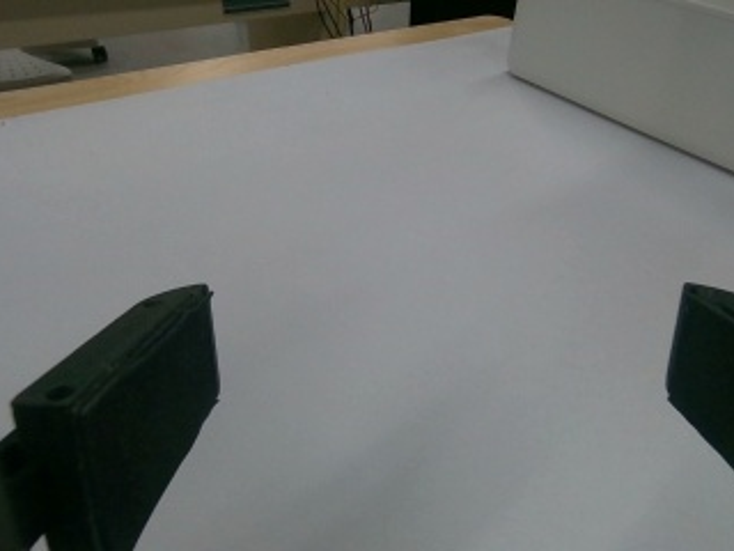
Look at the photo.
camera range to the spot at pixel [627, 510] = 15.8 cm.
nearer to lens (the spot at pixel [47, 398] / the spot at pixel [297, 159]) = The spot at pixel [47, 398].
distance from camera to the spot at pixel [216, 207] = 26.7 cm.
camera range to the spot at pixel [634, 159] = 34.5 cm.
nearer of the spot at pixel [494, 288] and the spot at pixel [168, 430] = The spot at pixel [168, 430].
